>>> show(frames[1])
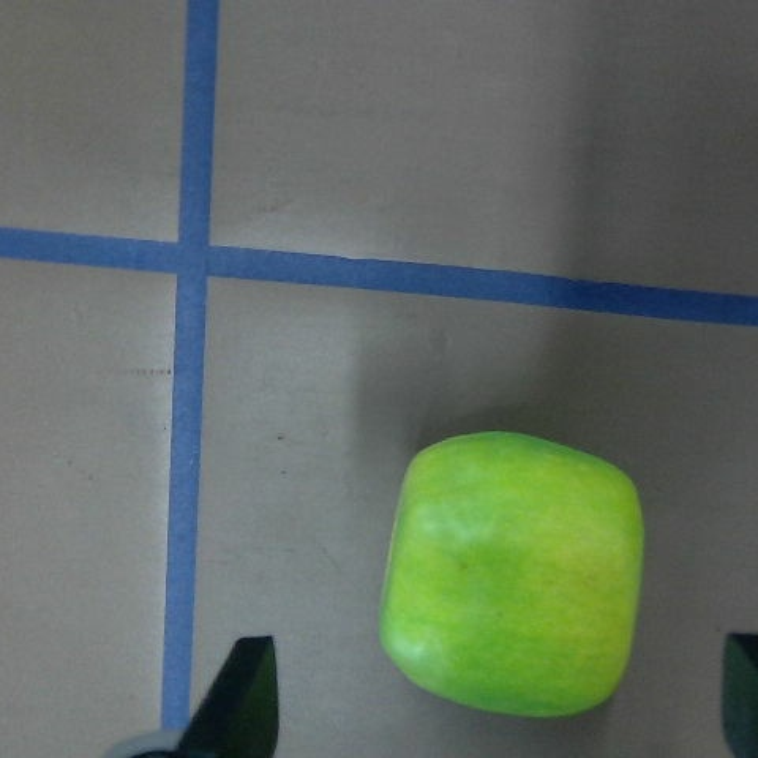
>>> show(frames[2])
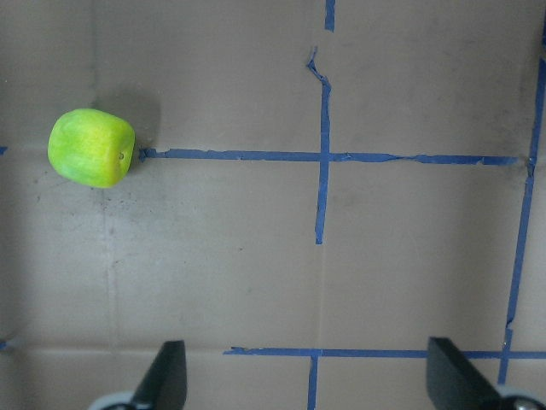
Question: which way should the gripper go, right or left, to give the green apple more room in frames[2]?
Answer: Right

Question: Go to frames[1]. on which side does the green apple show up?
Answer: Right

